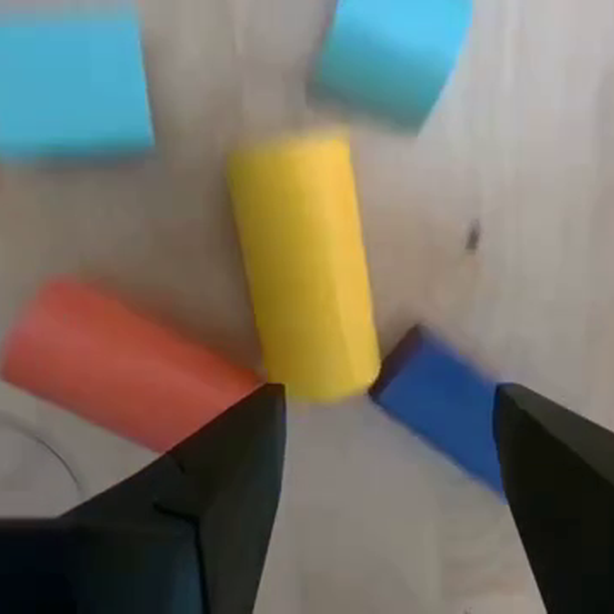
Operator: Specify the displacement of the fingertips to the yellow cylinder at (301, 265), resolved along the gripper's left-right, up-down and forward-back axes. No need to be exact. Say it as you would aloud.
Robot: Left two centimetres, up two centimetres and forward two centimetres
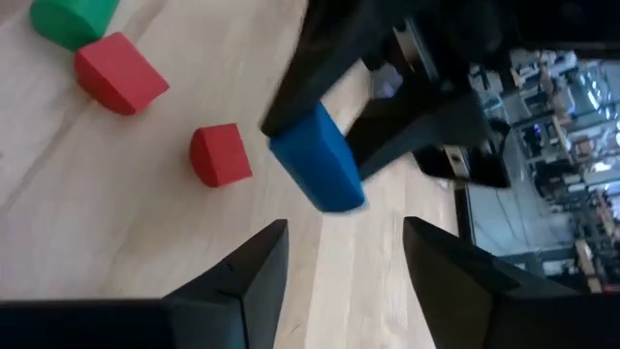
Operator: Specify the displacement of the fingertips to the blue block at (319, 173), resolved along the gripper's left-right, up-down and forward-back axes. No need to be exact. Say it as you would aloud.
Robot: Left one centimetre, up two centimetres and back zero centimetres
